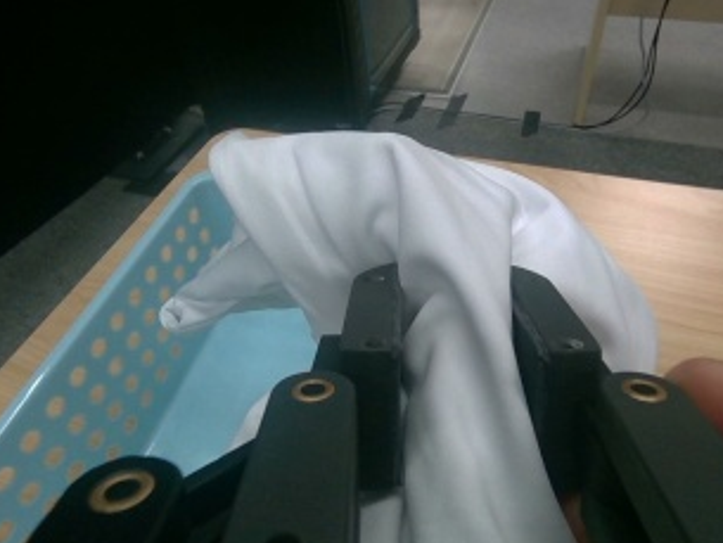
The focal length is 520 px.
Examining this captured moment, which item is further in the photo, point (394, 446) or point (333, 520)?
point (394, 446)

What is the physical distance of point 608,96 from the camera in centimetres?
162.1

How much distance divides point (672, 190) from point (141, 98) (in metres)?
1.409

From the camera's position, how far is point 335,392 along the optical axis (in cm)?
6.8

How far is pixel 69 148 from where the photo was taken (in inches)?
50.37

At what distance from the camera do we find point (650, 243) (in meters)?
0.334

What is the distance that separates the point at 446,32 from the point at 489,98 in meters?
0.533

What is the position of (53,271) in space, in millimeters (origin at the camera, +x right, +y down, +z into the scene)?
(-715, 0, 1260)

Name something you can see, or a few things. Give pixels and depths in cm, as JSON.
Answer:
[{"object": "basket", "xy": [81, 382], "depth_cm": 23.8}, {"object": "cloth", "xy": [425, 245], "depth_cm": 9.3}]

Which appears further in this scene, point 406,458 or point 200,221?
point 200,221

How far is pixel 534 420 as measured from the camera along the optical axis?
2.91 inches

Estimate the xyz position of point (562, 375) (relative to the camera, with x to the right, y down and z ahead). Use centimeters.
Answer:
(2.8, 1.5, 7.0)

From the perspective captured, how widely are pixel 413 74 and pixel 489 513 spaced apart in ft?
6.351

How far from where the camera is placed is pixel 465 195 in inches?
3.91

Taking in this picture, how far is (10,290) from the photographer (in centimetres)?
123.6

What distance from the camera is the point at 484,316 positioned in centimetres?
8.3

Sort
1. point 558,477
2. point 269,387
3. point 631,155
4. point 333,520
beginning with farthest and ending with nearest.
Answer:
1. point 631,155
2. point 269,387
3. point 558,477
4. point 333,520

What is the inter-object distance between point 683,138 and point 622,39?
2.125 ft
